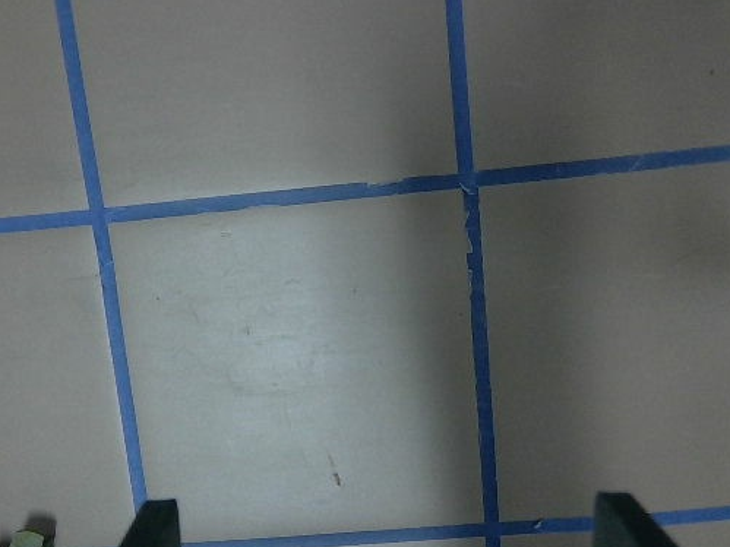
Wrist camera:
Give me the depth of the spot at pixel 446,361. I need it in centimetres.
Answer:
Approx. 45 centimetres.
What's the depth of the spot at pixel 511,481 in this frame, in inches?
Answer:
Approx. 18 inches.
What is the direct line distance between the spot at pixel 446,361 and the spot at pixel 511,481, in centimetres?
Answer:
Approx. 10 centimetres.
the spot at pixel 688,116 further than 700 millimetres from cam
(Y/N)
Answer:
N.
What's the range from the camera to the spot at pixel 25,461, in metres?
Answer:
Approx. 0.47 metres.
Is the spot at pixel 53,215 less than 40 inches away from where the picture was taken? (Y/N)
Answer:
Y.
